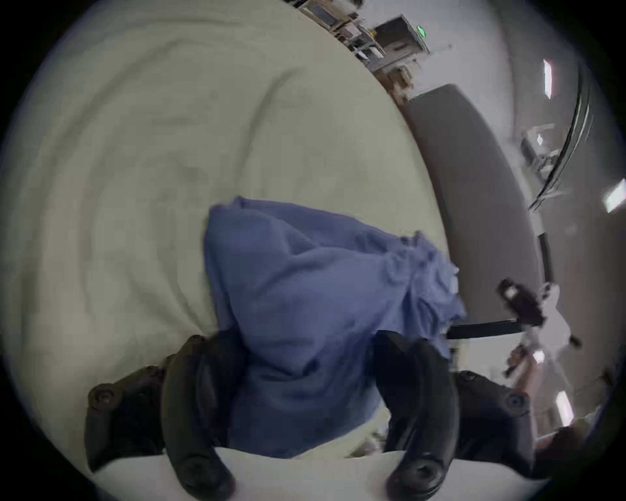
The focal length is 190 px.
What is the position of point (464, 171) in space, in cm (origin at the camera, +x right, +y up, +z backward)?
(77.5, 41.3, -68.6)

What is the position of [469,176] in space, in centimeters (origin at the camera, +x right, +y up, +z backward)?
(78.6, 38.0, -66.9)

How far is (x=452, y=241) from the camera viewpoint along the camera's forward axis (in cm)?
74.9

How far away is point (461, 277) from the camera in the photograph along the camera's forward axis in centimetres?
69.9

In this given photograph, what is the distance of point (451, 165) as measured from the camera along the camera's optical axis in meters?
0.741

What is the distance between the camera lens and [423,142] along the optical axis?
0.857 metres

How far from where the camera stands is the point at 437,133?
78.3 cm

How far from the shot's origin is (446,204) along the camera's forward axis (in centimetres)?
77.2

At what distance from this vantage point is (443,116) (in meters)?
0.737

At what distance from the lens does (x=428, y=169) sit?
843 mm

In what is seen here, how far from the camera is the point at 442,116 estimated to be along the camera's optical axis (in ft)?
2.432

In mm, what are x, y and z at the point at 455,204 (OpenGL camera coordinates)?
(712, 233, -737)
